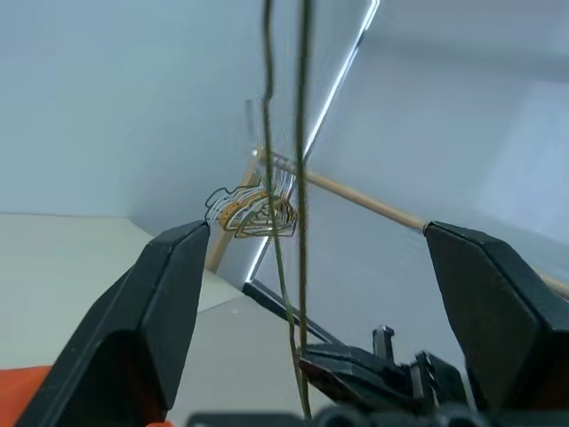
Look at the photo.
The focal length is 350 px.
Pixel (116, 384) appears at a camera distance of 0.06 metres.
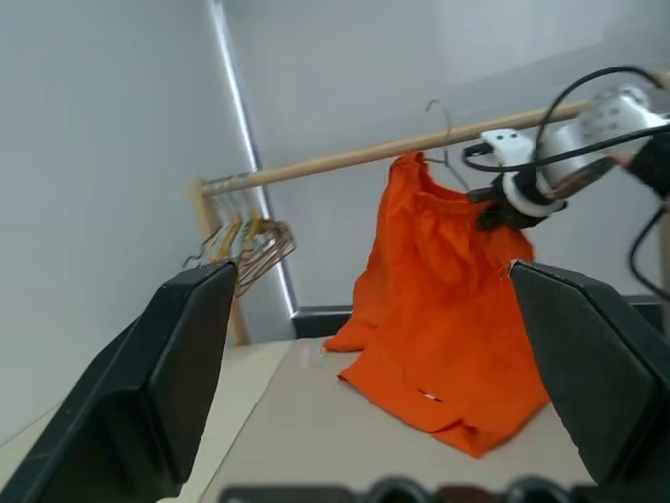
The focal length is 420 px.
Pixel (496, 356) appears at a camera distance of 0.54 metres.
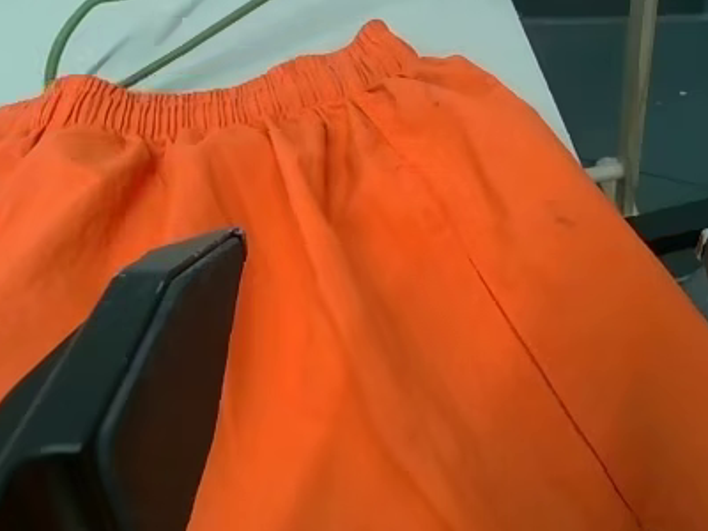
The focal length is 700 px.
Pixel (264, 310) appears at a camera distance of 0.20 metres.
